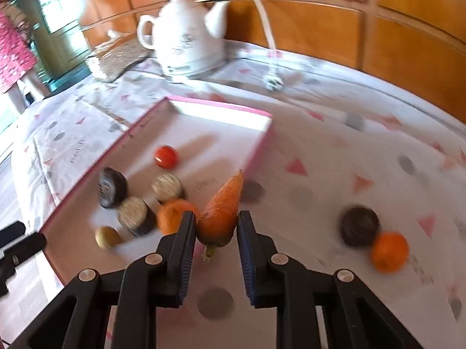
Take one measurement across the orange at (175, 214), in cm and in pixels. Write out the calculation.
Actual span ≈ 3.7 cm
Endpoints: (157, 226), (191, 204)
Span in the image = √((191 − 157)² + (226 − 204)²) = 40 px
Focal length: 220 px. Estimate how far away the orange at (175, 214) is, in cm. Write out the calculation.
Distance = focal length × actual span / span in the image = 220 × 3.7 / 40 = 20.4 cm
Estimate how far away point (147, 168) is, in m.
0.278
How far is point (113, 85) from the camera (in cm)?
53.4
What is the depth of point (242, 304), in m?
0.155
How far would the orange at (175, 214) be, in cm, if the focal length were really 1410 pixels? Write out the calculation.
Distance = focal length × actual span / span in the image = 1410 × 3.7 / 40 = 130.4 cm
